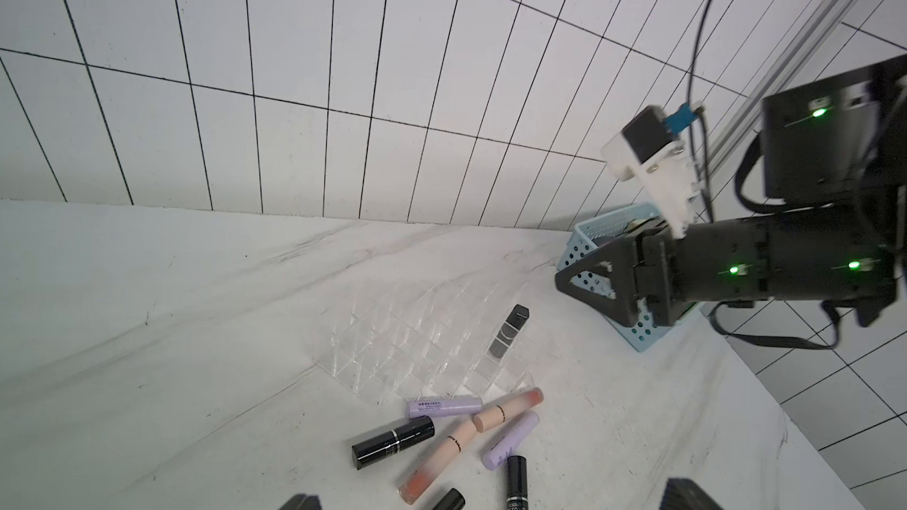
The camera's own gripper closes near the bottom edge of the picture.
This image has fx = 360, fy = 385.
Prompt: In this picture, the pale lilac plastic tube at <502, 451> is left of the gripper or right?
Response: right

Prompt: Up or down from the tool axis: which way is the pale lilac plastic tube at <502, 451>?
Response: down

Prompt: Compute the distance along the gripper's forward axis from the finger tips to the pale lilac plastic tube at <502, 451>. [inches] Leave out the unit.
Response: 7.9

